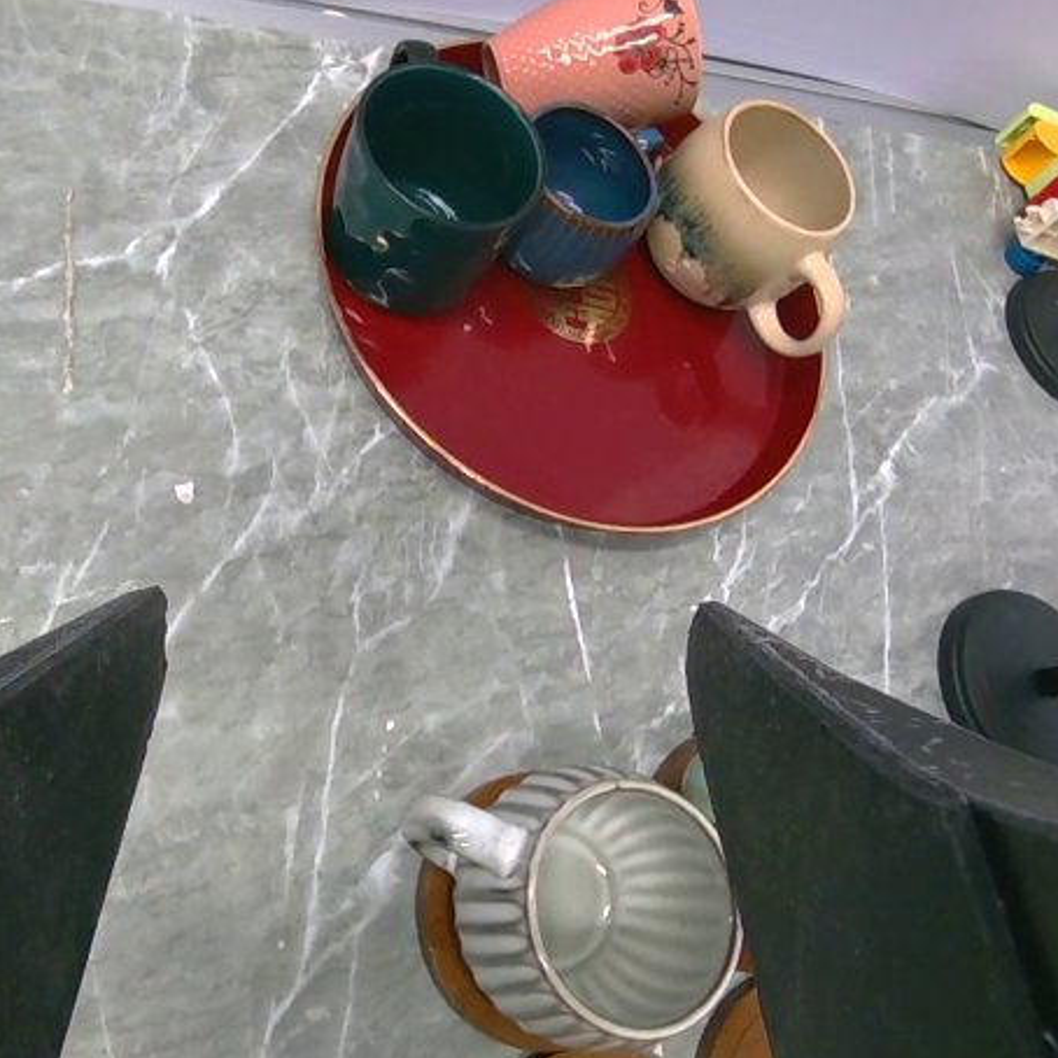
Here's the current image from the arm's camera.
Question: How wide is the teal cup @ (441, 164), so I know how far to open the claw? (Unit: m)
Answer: 0.079

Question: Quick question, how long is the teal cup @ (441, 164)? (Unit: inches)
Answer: 4.5

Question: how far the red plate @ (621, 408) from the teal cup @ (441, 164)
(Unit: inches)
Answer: 6.2

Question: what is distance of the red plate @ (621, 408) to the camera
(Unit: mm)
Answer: 491

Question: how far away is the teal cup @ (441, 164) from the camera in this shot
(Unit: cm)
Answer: 45.3

